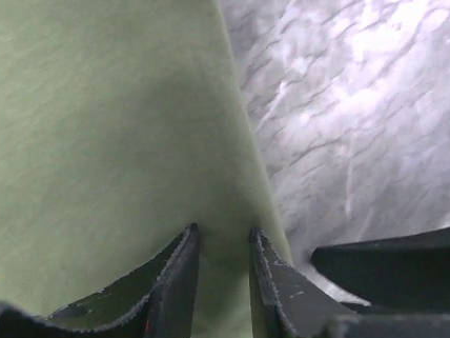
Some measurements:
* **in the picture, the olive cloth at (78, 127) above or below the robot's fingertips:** above
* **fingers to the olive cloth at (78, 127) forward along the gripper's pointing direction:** 0.7 centimetres
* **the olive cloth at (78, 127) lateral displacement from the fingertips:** left 4.1 centimetres
